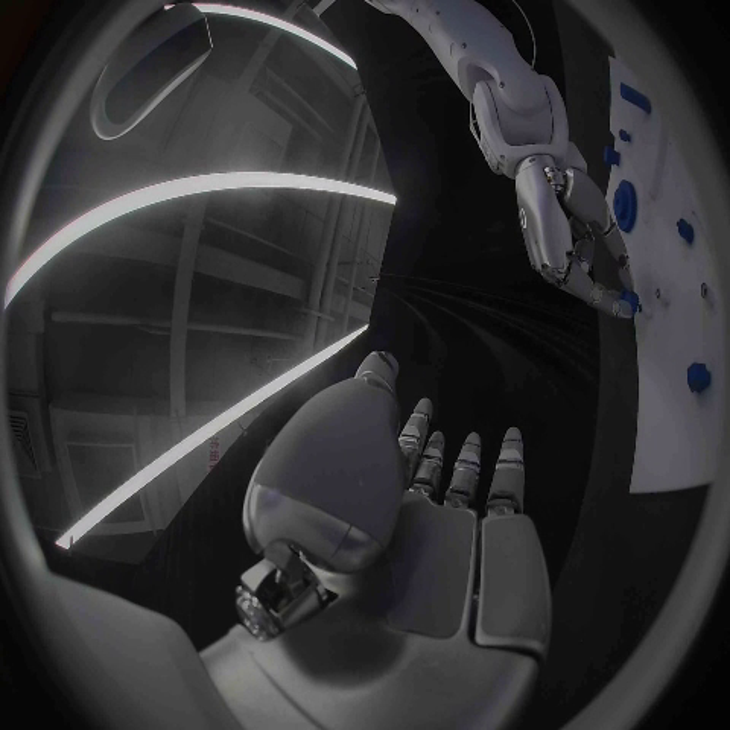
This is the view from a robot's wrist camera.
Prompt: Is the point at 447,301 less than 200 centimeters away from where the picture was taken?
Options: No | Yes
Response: Yes

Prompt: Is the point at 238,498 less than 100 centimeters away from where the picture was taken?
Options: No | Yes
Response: Yes

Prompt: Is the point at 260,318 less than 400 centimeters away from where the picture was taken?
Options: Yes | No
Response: Yes

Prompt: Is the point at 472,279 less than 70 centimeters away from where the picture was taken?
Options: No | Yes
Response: No

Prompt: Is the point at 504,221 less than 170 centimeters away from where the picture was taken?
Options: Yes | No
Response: Yes

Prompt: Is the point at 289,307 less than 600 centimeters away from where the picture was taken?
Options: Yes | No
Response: Yes

